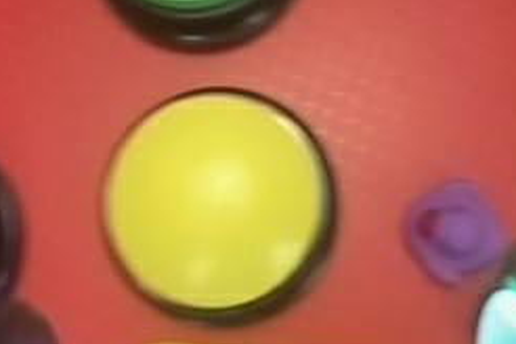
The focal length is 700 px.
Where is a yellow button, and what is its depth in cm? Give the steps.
Position in the image: (219, 191)
Edge pixels: (105, 203), (330, 203)
Size in pixels = 330 − 105 = 225 px
Physical size ≈ 7.7 cm
Distance = focal length × physical size ÷ size in pixels = 700 × 7.7 ÷ 225 = 24.0 cm
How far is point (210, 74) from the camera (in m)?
0.279
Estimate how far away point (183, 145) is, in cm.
23.8
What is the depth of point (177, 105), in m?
0.242
